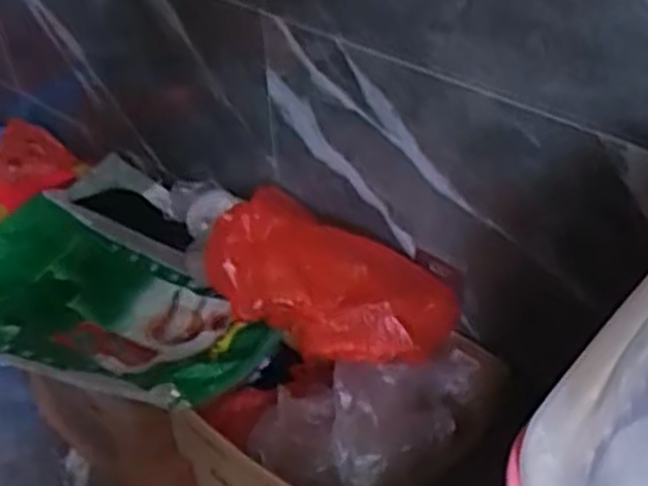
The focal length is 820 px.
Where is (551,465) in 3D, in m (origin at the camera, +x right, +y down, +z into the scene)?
(0.121, 0.119, 0.428)

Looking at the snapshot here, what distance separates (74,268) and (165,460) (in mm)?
348

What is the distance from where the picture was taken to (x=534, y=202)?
3.397 feet

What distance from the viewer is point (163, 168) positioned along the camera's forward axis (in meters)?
1.60

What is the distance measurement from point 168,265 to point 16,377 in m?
0.62

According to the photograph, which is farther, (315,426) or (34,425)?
(34,425)

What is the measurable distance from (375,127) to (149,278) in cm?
46.2

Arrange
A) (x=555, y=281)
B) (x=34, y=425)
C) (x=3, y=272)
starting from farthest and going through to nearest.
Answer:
(x=34, y=425), (x=3, y=272), (x=555, y=281)

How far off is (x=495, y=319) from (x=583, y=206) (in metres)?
0.25

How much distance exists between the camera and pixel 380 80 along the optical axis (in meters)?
1.07

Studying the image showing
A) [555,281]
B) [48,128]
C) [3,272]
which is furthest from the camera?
[48,128]

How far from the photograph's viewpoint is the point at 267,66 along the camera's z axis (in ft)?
3.89

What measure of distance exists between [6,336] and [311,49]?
2.007 feet

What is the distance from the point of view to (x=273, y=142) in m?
1.35

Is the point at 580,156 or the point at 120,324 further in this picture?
the point at 120,324

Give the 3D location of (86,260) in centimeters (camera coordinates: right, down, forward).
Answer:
(-39.2, 2.9, 136.1)

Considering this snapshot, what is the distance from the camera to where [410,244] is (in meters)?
1.23

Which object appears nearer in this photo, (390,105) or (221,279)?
(390,105)

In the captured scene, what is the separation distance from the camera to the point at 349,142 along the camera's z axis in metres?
1.23

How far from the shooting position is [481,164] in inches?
42.08

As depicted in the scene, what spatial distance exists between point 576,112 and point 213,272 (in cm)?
59.2

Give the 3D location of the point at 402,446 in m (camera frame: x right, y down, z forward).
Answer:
(0.095, 0.246, 0.978)

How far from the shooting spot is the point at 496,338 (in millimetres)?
1193
